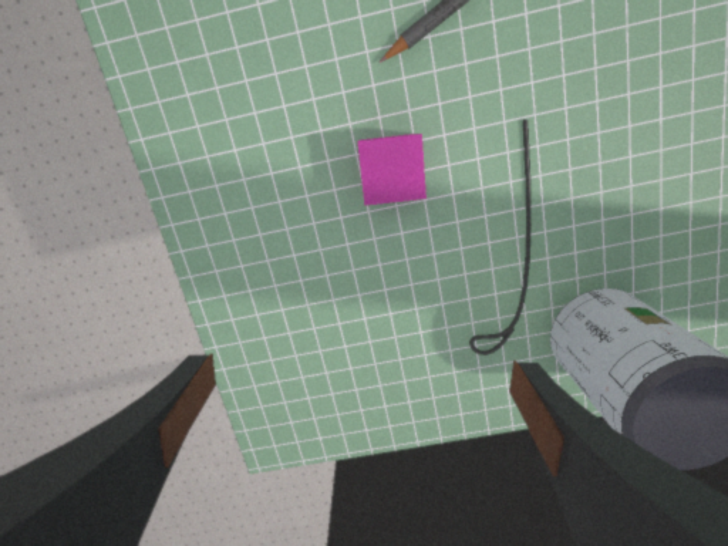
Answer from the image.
Question: how far away is the pen at pixel (x=424, y=26) from the can at pixel (x=646, y=376)
(in mm)
Answer: 238 mm

Question: how far away is the block at pixel (x=393, y=168) from point (x=101, y=138)
(in mm)
Answer: 1214 mm

Question: how far away is point (x=663, y=425) from point (x=361, y=39)
(in mm)
Answer: 288 mm

Question: how far away is point (x=590, y=290) from point (x=488, y=222)
(in mm)
Answer: 94 mm

Question: how far away is point (x=303, y=147) from point (x=374, y=471)
(in mm)
Answer: 607 mm

